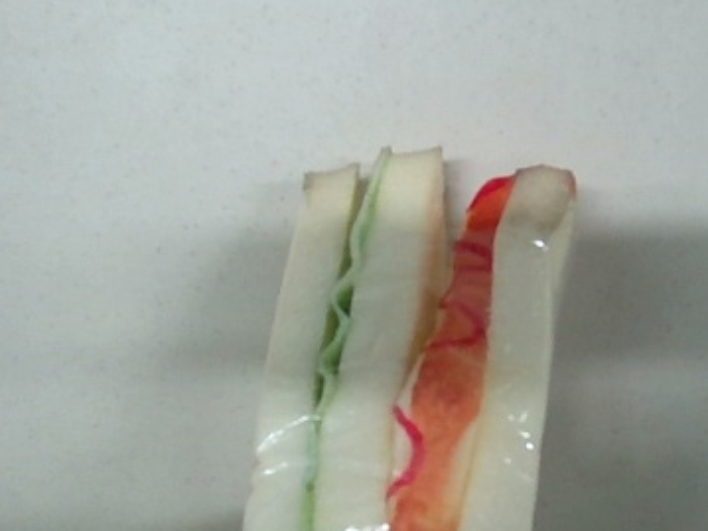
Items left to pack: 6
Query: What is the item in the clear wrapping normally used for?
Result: It looks like a sandwich, which is normally eaten as a snack or light meal.
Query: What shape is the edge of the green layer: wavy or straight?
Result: Wavy
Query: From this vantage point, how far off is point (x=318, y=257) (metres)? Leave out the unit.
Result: 0.136
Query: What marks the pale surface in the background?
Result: It has faint, tiny specks scattered across it.
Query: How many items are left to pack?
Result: There are 6 items left to pack.
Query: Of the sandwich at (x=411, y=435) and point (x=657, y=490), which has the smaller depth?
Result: sandwich at (x=411, y=435)
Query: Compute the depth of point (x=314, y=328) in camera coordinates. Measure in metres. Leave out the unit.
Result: 0.128
